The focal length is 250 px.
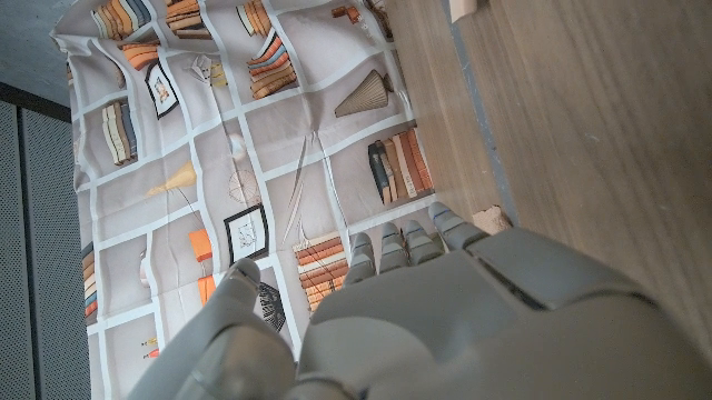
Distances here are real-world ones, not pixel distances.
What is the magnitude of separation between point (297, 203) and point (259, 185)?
0.319ft

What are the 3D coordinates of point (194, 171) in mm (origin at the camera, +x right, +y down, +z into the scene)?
(-361, -73, 571)

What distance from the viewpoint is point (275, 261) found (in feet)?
1.71

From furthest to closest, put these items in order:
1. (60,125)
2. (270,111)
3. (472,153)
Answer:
(60,125) > (270,111) > (472,153)

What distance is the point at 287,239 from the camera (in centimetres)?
52.4

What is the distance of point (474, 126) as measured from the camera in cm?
25.8

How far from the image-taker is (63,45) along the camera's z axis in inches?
27.64

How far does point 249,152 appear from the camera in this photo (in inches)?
21.71

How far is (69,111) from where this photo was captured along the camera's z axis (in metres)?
1.26

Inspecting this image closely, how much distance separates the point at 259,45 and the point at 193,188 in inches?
14.04

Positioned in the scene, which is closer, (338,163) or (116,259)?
(338,163)

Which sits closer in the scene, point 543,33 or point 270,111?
point 543,33

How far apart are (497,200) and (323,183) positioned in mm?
354

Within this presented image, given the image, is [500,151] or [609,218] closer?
[609,218]

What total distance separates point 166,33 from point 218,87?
0.27 meters

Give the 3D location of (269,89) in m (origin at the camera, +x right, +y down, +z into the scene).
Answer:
(-0.184, -0.243, 0.561)

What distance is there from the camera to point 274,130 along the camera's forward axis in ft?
1.81

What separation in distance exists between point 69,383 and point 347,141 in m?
1.39

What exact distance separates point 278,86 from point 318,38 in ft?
0.45

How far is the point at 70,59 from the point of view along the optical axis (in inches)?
27.26

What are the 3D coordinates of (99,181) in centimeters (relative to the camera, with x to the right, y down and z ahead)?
(-64.4, -5.7, 63.5)

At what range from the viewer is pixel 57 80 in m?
1.11

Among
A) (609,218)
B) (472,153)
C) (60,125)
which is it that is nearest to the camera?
(609,218)
